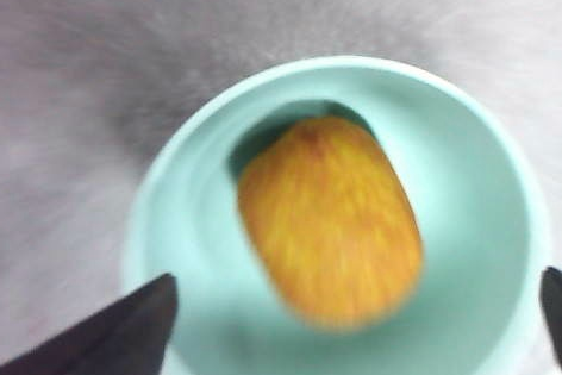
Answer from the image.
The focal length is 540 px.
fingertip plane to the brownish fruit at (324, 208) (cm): 4
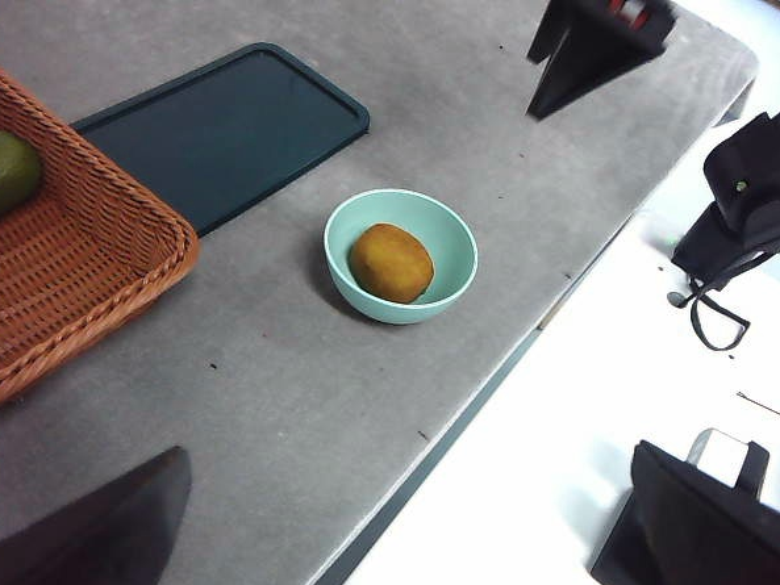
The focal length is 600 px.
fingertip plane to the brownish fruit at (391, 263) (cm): 34
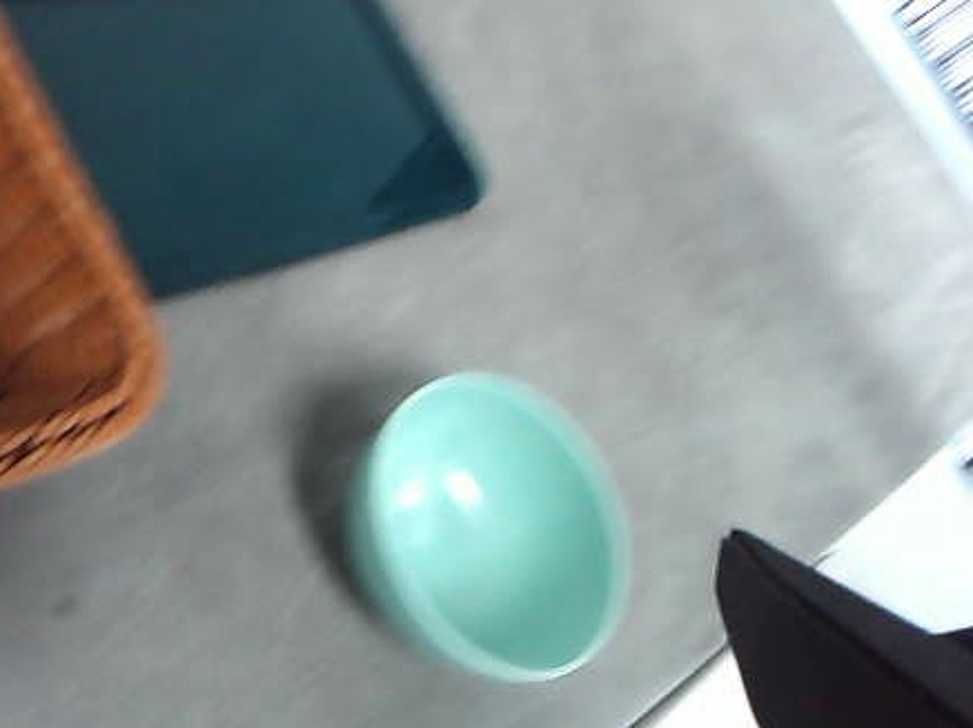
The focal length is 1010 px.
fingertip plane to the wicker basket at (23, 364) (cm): 22
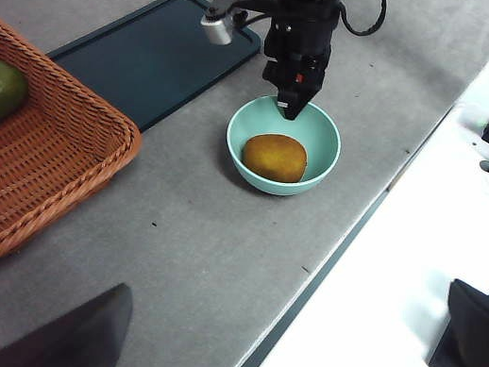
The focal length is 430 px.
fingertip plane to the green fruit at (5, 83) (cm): 33
